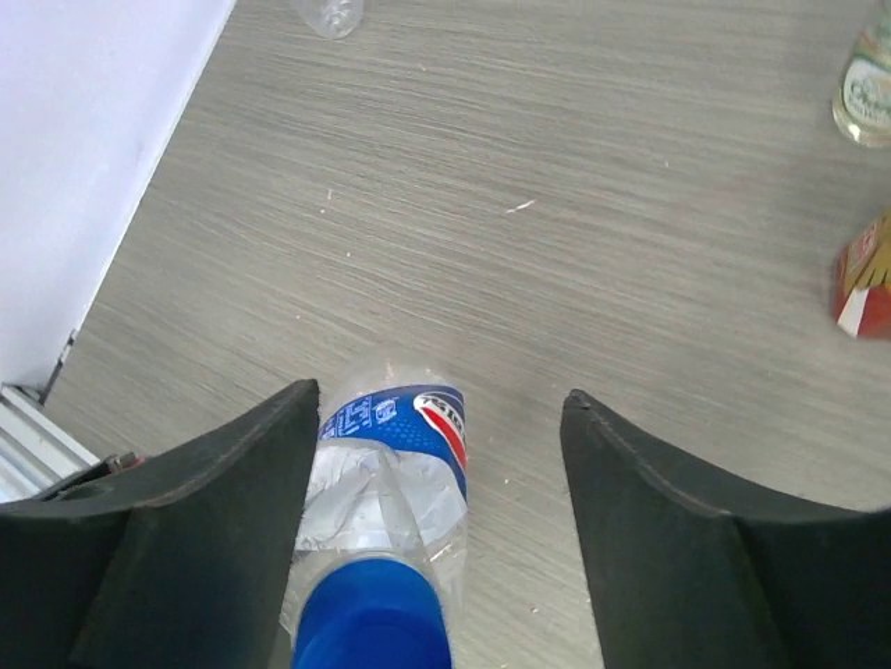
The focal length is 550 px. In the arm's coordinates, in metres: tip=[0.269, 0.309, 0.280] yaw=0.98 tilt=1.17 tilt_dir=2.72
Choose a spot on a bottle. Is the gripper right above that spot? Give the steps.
Bottle: pixel (861, 103)
Going straight down, the gripper lands at: (581, 449)
Gap right in the image ≈ 0.184 m
Gap up in the image ≈ 0.197 m
Image right, in the arm's axes = (cos(yaw), sin(yaw)) = (cos(0.98), sin(0.98)) = (0.557, 0.830)
Image up, in the arm's axes = (-sin(yaw), cos(yaw)) = (-0.830, 0.557)
Move = gap right × image right + gap up × image up = 0.184 × (0.557, 0.830) + 0.197 × (-0.830, 0.557) = (-0.061, 0.262) m
Goal = tip + move = (0.269, 0.309) + (-0.061, 0.262) = (0.208, 0.571) m
Distance to move = √((-0.061)² + 0.262²) = 0.269 m
Lined up (within 0.02 m)? 0.269 ≥ 0.02, so no
